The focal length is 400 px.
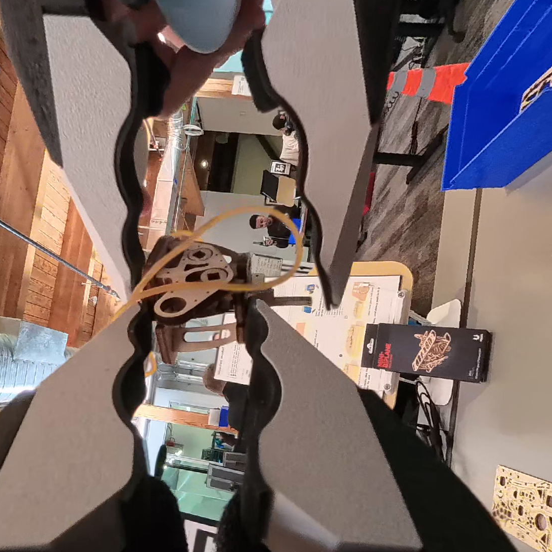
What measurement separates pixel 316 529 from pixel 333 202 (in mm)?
101

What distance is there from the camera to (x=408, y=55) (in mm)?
4592

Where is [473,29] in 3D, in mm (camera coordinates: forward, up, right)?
(3016, 1400, 1118)

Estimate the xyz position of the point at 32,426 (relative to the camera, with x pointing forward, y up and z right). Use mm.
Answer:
(71, -31, -50)

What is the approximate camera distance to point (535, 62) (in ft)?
2.82

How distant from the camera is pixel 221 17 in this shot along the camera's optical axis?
0.15 metres

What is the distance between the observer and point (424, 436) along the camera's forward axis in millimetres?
904

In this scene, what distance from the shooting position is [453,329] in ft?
2.64

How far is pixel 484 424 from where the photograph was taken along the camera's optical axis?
2.431ft

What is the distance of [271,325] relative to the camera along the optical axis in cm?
11.9

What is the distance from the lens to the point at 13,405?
75 millimetres

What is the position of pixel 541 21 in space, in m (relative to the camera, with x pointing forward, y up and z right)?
(0.786, 0.365, 0.384)

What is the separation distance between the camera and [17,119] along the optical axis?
3.49 m
